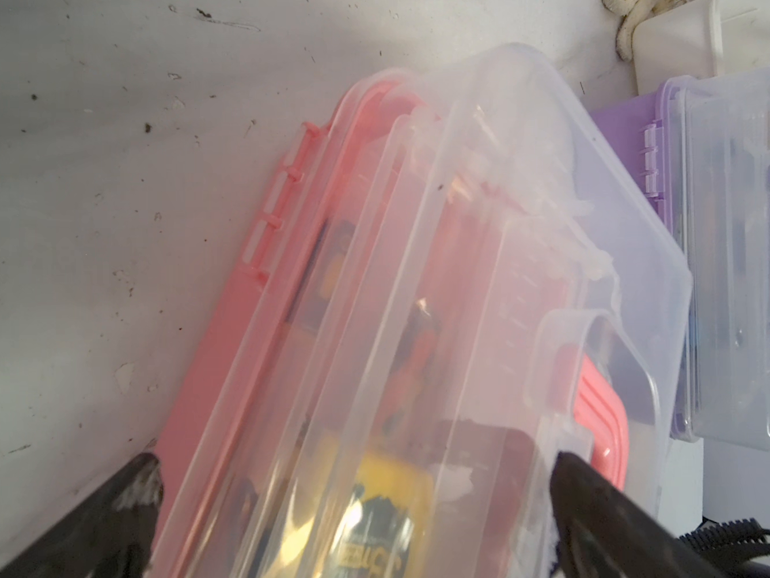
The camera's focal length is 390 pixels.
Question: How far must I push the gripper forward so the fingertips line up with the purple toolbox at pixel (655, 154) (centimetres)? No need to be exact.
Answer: Approximately 24 cm.

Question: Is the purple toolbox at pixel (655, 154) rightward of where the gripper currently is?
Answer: Yes.

